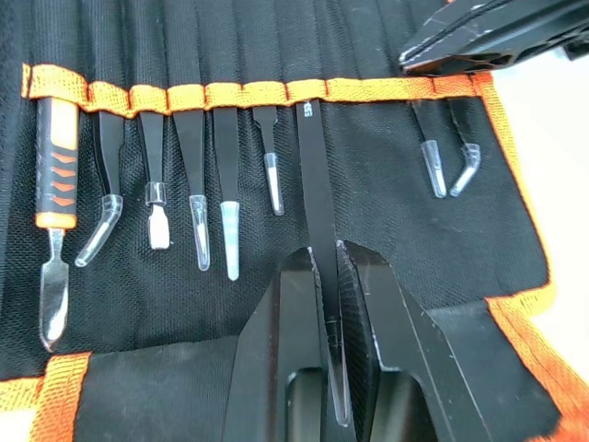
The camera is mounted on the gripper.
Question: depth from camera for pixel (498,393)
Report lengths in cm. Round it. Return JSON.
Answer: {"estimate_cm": 11}

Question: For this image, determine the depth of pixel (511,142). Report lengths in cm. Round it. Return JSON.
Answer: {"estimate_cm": 15}

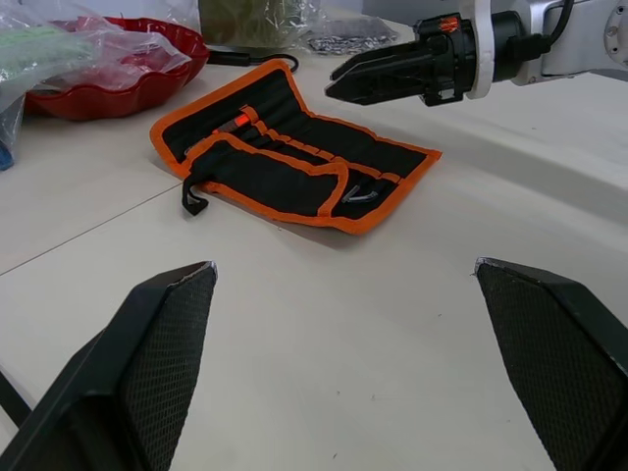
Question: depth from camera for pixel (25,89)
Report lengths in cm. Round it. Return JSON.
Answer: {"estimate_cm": 33}

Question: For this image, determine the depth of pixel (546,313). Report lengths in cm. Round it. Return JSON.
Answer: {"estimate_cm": 7}

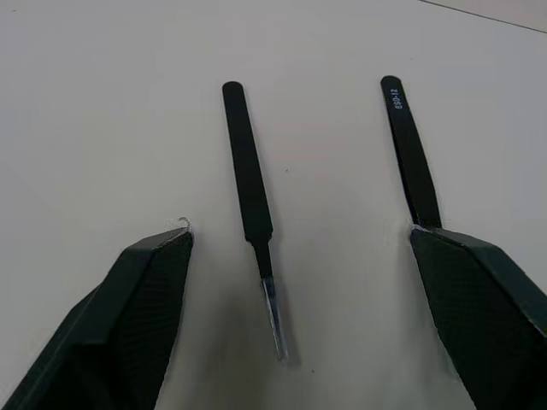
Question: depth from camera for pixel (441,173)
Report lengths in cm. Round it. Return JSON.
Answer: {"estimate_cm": 12}

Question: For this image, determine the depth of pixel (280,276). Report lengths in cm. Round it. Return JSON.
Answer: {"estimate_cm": 10}

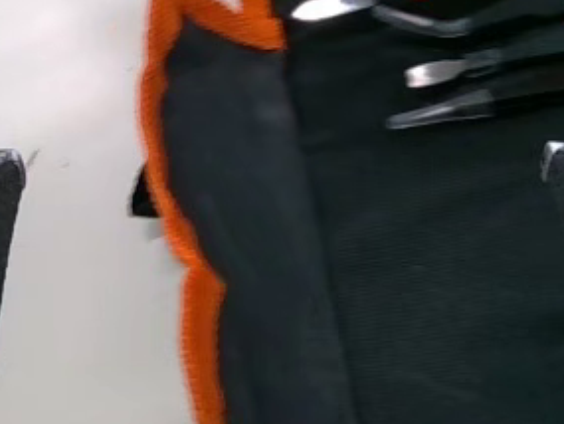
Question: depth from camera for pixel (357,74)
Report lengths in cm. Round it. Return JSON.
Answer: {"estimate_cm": 21}

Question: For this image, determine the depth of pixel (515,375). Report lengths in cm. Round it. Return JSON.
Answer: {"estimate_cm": 16}

